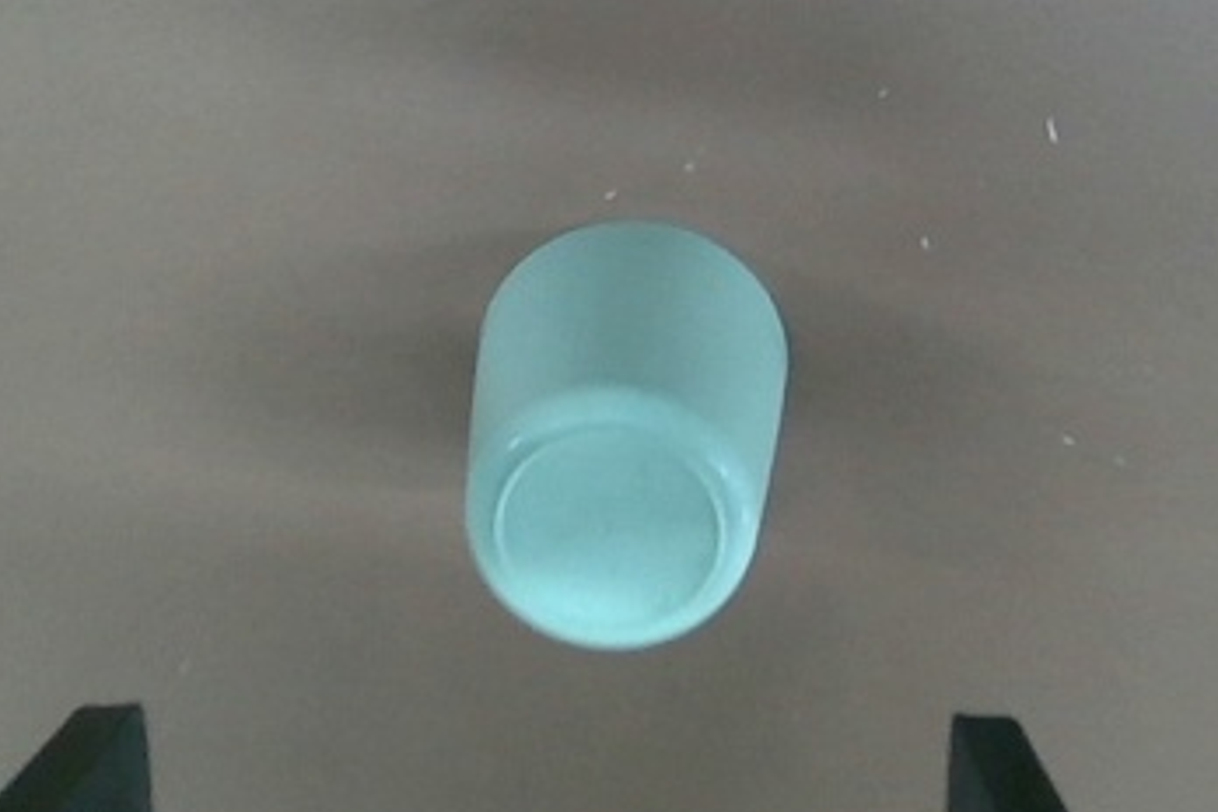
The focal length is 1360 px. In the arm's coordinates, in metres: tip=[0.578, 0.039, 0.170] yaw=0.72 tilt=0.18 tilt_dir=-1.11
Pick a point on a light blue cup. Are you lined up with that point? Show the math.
Light blue cup: at (631, 337)
Where the gripper would land: (611, 433)
Error right in the picture ≈ 0.002 m
Error up in the picture ≈ 0.009 m
Picture right, in the arm's axes = (cos(yaw), sin(yaw)) = (cos(0.72), sin(0.72)) = (0.752, 0.659)
Picture up, in the arm's axes = (-sin(yaw), cos(yaw)) = (-0.659, 0.752)
Move = error right * picture right + error up * picture up = 0.002 * (0.752, 0.659) + 0.009 * (-0.659, 0.752) = (-0.004, 0.008) m
Target = tip + move = (0.578, 0.039) + (-0.004, 0.008) = (0.574, 0.047) m
Length of the move = sqrt((-0.004)^2 + 0.008^2) = 0.009 m
Lined up (within 0.02 m)? 0.009 < 0.02, so yes
